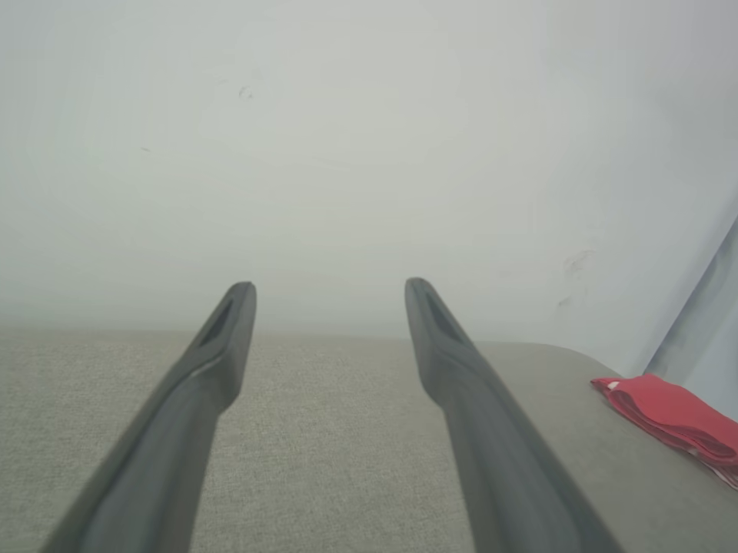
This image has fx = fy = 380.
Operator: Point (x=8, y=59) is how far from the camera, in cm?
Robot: 35.0cm
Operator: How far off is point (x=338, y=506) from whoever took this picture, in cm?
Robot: 24.5cm
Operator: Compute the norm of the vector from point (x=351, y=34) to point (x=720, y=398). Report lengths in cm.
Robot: 139.1cm
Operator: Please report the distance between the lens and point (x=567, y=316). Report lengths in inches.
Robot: 36.1in
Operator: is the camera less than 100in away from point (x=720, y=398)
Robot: yes
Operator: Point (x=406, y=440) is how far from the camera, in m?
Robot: 0.320m
